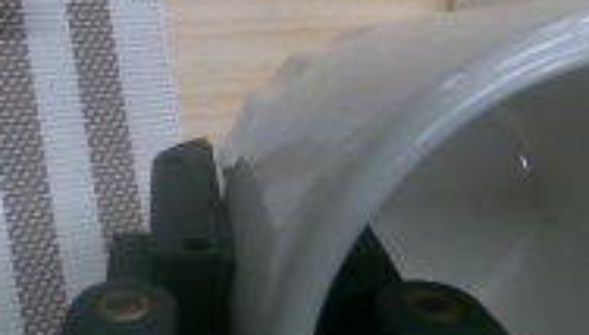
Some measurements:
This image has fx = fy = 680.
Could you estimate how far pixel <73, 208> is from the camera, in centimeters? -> 16.0 centimeters
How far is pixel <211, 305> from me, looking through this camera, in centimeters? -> 7.9 centimeters
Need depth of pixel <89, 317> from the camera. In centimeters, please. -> 6.8 centimeters
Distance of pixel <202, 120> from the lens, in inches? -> 7.2 inches
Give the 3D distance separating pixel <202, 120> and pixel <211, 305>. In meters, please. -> 0.108 meters
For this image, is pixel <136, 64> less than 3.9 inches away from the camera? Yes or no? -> No
